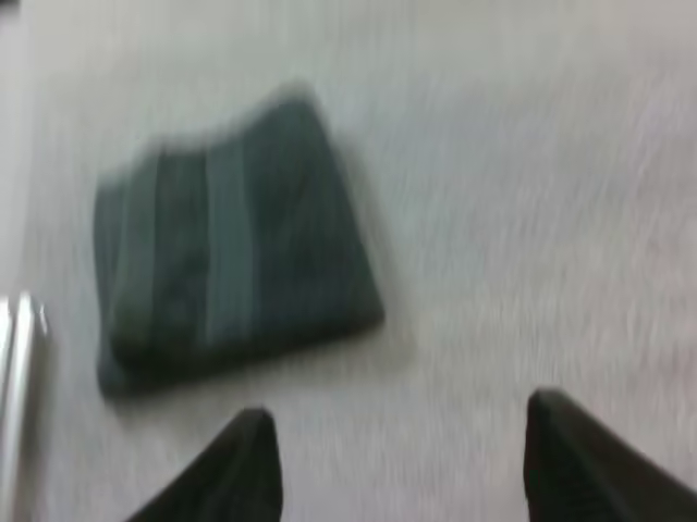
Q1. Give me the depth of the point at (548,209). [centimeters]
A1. Roughly 32.3 cm.

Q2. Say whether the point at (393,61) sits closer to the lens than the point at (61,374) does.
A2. No.

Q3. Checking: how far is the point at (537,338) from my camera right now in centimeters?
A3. Roughly 29.2 cm.

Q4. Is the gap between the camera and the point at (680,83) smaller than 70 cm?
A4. Yes.

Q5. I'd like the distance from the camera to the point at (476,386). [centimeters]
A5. Roughly 28.6 cm.

